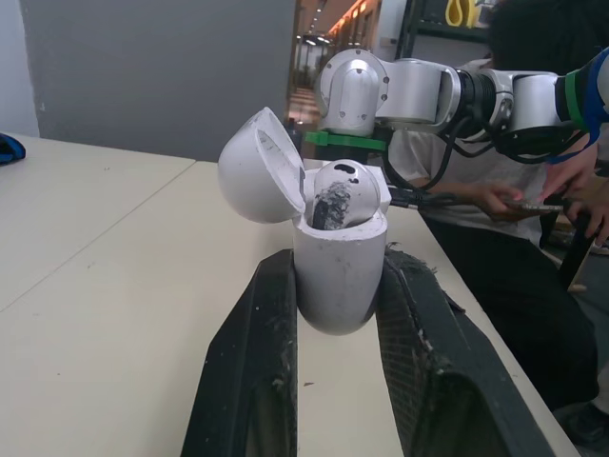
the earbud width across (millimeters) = 14
